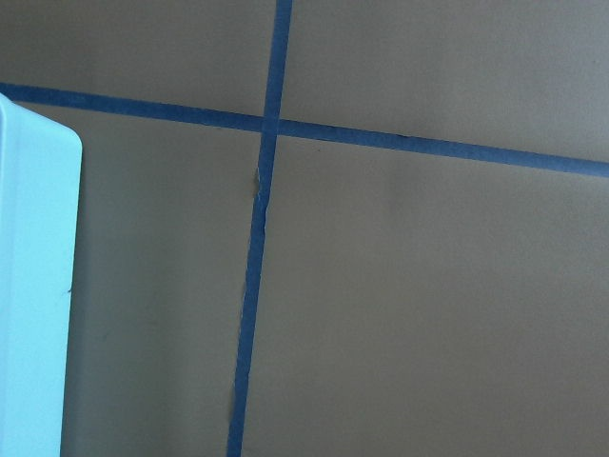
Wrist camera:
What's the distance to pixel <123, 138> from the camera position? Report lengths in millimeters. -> 279 mm
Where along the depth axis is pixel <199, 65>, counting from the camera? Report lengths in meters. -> 0.279 m
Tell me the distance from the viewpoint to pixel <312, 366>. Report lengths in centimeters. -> 30.8 cm
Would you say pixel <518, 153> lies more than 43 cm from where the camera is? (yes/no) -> No
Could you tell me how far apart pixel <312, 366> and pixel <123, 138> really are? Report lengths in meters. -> 0.197 m
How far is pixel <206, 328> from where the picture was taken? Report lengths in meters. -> 0.298 m
